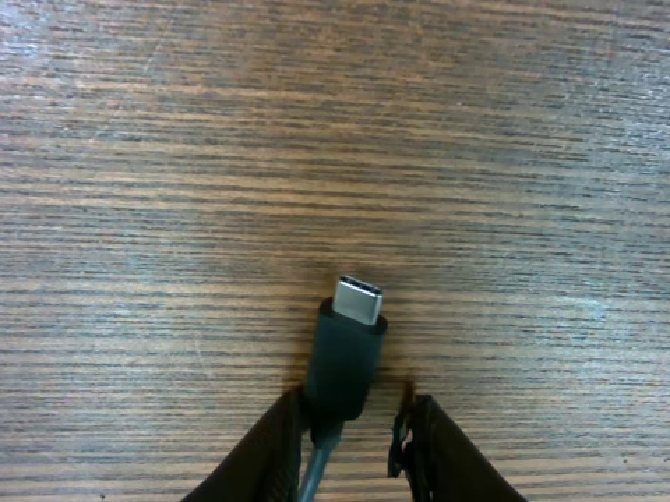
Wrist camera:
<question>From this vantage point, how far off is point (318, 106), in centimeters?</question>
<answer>7.0 cm</answer>
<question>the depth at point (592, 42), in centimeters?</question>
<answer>6.7 cm</answer>
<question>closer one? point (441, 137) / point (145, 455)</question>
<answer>point (441, 137)</answer>
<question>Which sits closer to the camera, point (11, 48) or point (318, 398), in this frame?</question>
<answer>point (11, 48)</answer>
